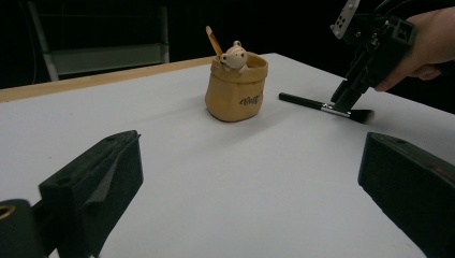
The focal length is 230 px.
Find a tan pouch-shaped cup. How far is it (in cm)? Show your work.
Location: (234, 95)
Opposite edges: (209, 82), (262, 91)
Size in pixels = sqrt((262 - 209)^2 + (91 - 82)^2) = 54 px
Actual size ≈ 7.5 cm
Distance from the camera = focal length * actual size / size in pixels = 230 * 7.5 / 54 = 31.9 cm
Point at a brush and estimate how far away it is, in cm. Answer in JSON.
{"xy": [362, 115], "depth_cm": 36.5}
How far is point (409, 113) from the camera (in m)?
0.422
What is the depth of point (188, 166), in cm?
24.9
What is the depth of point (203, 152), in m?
0.271
